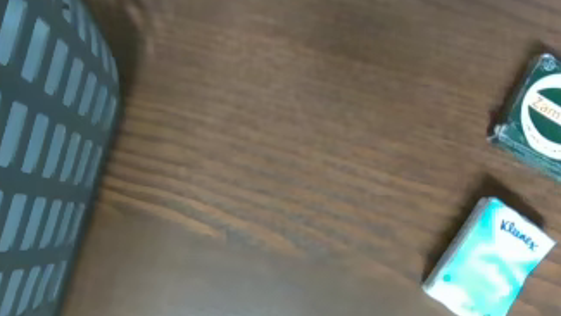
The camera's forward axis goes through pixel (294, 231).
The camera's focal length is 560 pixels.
Estimate the camera-relative 3D coordinates of the teal tissue pack. Units: inches. Axes: x right, y down, z forward.
5.0, 0.4, 13.7

